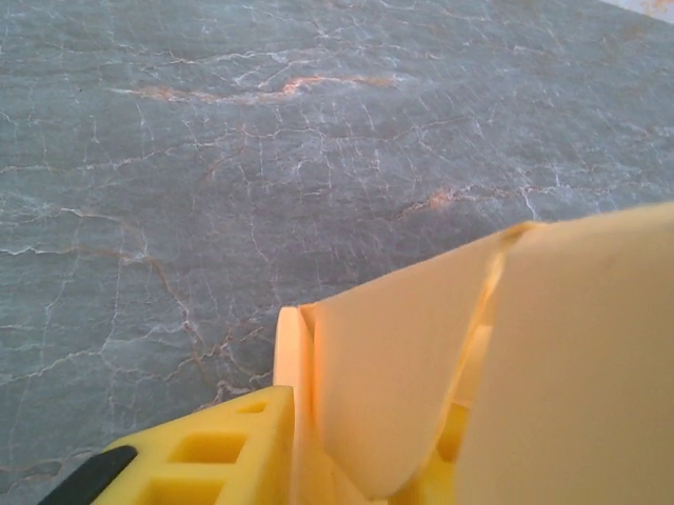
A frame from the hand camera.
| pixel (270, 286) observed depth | 18 cm |
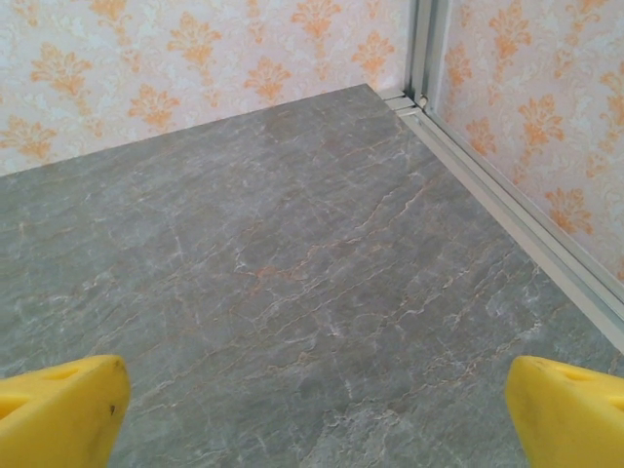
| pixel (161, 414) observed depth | 25 cm |
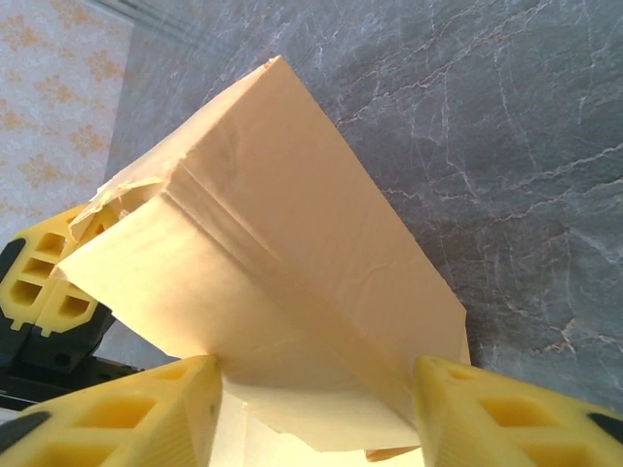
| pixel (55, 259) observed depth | 17 cm |
